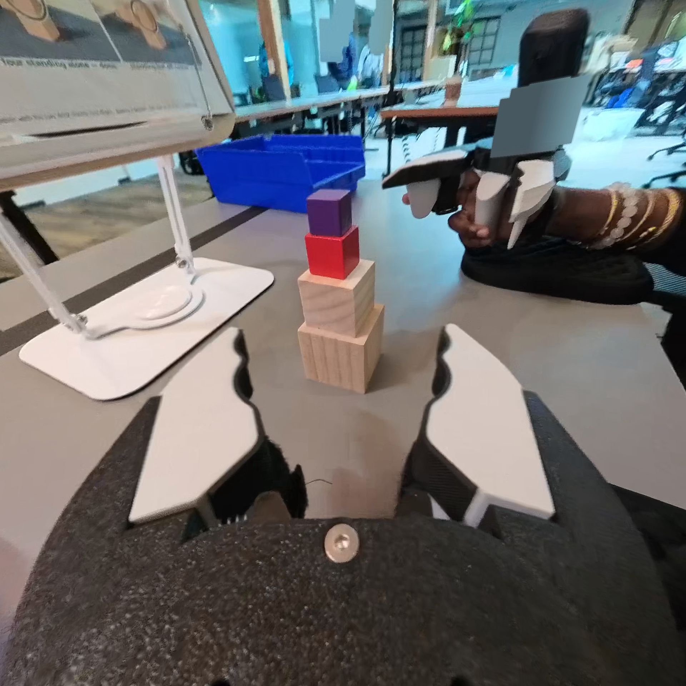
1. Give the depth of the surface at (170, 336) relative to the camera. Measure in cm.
~28.6 cm
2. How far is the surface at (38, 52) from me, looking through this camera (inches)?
~7.2 in
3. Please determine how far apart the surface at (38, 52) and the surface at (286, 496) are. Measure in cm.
~31.9 cm
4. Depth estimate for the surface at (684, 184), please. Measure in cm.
~261.5 cm
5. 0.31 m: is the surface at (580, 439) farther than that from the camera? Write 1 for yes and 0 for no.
0
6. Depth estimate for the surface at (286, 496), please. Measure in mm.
~170 mm
